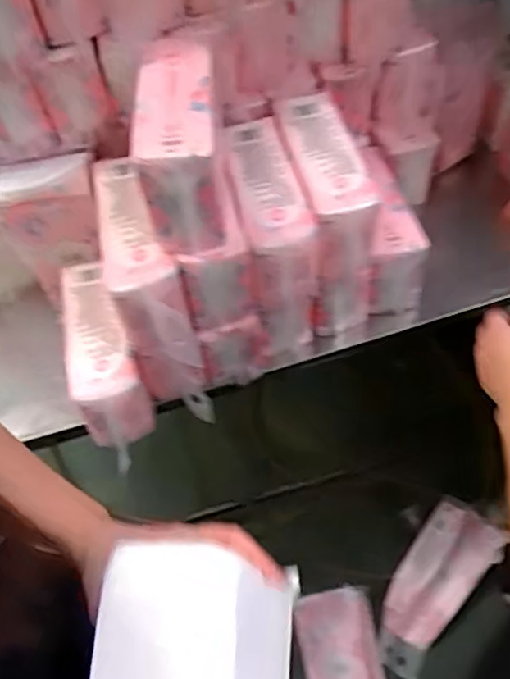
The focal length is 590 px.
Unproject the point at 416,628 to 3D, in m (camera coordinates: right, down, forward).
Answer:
(0.334, 0.598, 1.244)

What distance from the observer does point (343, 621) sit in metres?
1.218

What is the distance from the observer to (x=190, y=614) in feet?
1.109

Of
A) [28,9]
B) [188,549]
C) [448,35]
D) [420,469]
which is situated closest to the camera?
[188,549]

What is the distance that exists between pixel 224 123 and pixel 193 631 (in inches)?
27.32

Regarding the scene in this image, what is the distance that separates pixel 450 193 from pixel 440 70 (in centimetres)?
31.8

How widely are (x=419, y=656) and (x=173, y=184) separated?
3.566ft

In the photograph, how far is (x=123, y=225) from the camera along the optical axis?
744mm

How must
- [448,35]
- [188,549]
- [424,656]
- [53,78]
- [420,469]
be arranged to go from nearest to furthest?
[188,549] → [53,78] → [448,35] → [424,656] → [420,469]

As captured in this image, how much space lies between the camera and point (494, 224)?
1.185 meters

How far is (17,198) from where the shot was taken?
81.7 centimetres

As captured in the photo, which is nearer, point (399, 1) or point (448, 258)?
point (399, 1)

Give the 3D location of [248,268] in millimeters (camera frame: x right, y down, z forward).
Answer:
(-7, -86, 720)

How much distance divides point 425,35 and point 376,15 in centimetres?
17.5

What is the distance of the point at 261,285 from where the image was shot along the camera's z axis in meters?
0.765

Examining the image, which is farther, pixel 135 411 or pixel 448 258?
pixel 448 258

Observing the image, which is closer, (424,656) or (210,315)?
(210,315)

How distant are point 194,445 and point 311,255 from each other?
842 millimetres

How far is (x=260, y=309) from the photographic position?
0.804 m

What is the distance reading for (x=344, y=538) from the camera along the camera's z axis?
1.483 metres

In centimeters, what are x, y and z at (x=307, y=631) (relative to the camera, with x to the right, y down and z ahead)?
(10.9, 60.2, 124.2)

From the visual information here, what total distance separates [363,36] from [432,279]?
0.583m

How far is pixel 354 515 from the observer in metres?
1.435
